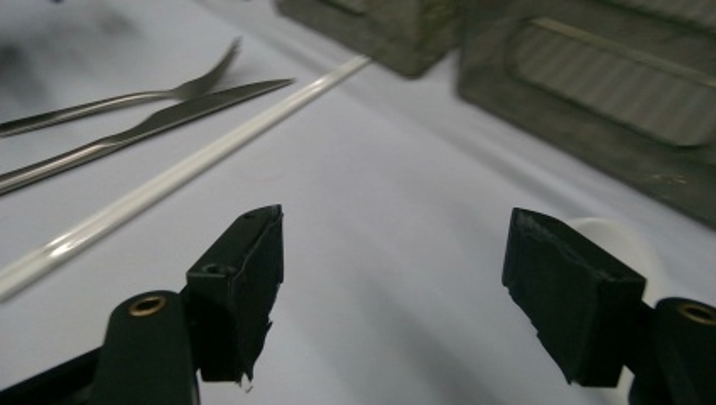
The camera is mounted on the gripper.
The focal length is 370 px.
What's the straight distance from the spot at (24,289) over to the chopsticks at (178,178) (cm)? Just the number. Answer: 9.2
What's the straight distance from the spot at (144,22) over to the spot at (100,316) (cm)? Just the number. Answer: 26.4
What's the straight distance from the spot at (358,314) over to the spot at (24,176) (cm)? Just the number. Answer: 22.5
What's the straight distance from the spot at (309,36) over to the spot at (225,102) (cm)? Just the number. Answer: 8.3
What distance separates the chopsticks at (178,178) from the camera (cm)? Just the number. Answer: 21.3
